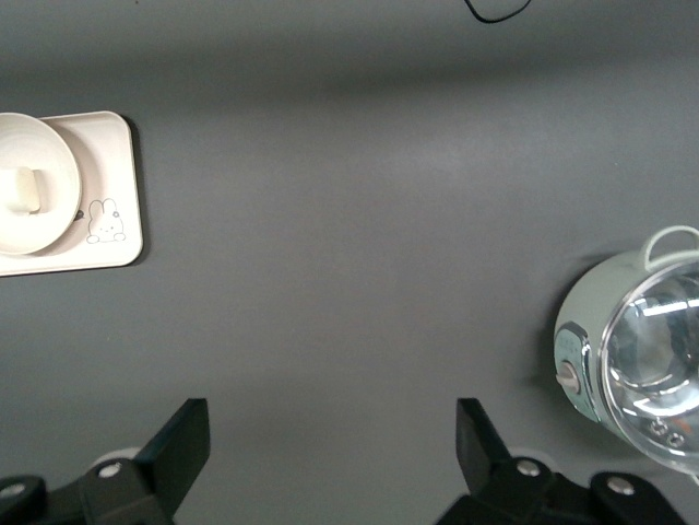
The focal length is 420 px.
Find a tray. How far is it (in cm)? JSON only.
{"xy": [109, 235], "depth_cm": 62.0}
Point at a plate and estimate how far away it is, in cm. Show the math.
Position in the image: (54, 152)
Endpoints: (40, 120), (40, 248)
Apparent span = 248 − 120 = 128 px
Real span ≈ 18.5 cm
Distance = focal length × real span ÷ apparent span = 420 × 18.5 ÷ 128 = 60.7 cm
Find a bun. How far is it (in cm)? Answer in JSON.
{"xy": [22, 191], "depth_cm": 61.0}
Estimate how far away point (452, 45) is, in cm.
58.1
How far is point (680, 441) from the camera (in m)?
0.458
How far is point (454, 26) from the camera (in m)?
0.579
